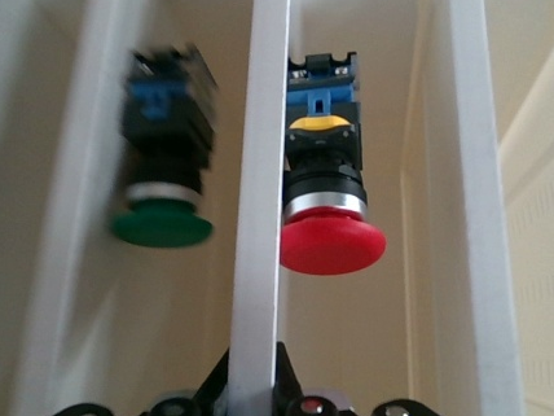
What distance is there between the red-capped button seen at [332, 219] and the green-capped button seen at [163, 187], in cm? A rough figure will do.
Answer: 7cm
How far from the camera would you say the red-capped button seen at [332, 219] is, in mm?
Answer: 155mm
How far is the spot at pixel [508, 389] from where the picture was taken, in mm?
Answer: 141mm
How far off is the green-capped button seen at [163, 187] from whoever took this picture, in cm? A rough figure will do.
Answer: 18cm
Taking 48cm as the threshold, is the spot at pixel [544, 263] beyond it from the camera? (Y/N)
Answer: N
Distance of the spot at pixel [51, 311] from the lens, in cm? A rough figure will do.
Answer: 15cm
